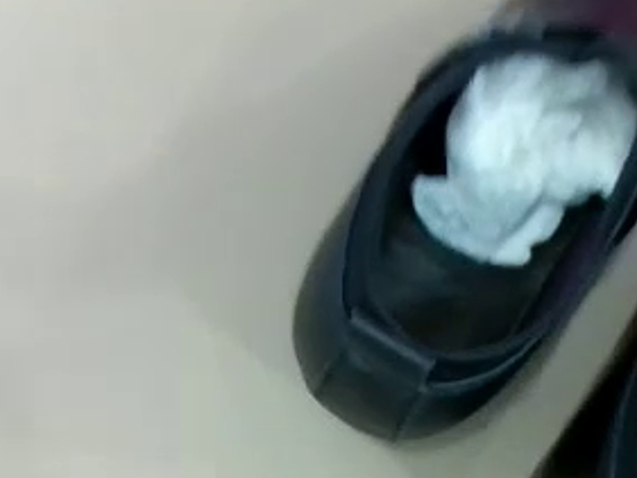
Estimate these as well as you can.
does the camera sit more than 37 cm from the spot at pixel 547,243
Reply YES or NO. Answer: NO.
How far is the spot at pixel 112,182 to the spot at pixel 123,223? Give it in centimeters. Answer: 1.7 cm.
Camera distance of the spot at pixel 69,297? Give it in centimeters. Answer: 30.2 cm.
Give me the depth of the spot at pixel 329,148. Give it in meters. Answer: 0.317 m.
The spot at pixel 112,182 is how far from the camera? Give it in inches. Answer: 12.4 in.
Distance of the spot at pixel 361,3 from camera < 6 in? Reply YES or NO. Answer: NO.
